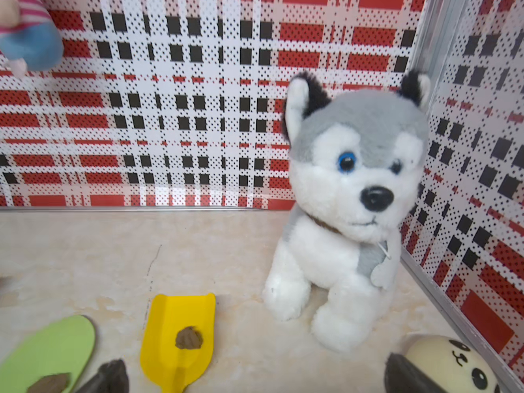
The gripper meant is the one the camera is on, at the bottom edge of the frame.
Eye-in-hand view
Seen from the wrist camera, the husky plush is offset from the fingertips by seven centimetres right.
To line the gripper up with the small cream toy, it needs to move sixteen centimetres right.
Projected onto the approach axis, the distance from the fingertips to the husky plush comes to thirteen centimetres.
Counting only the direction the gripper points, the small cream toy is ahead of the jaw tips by eight centimetres.
